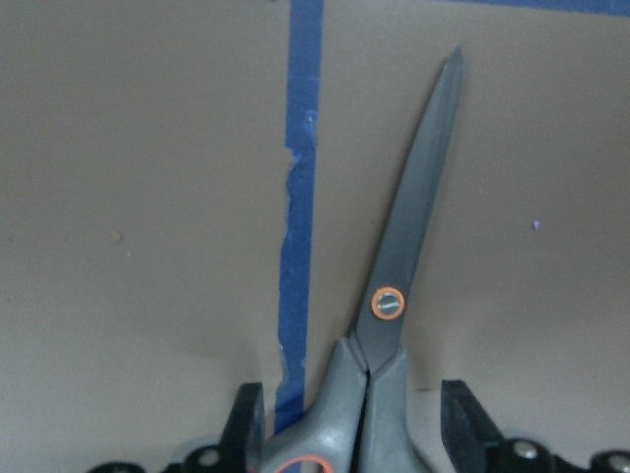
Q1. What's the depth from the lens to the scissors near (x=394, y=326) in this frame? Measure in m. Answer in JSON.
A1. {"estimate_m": 0.147}

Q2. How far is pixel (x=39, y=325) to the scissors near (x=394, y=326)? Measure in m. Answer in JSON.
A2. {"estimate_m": 0.113}

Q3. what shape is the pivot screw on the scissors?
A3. round, like a small disc

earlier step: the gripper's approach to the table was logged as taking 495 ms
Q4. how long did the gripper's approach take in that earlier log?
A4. it was logged as taking 495 ms.

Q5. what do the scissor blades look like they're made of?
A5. metal, probably steel

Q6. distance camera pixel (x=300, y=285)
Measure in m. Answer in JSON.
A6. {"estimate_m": 0.151}

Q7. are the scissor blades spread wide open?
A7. no, the blades are closed together.

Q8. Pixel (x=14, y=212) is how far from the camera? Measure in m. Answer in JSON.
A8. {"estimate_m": 0.140}

